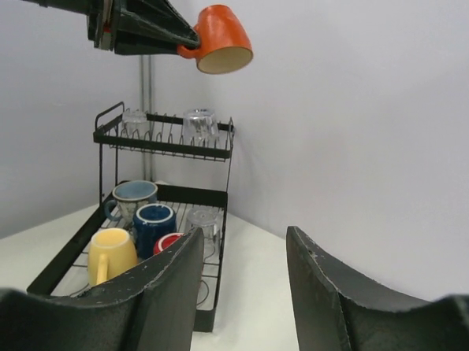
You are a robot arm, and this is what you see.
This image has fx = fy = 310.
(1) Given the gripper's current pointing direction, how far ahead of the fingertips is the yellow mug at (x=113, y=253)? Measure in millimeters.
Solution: 152mm
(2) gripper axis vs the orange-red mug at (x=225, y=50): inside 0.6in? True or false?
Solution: false
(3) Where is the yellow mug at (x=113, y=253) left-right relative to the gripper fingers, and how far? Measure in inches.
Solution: left by 8.3in
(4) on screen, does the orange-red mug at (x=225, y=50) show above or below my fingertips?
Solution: above
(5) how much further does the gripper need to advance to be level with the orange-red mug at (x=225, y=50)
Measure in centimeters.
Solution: 23.7cm
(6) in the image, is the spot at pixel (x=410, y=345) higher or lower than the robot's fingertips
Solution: lower
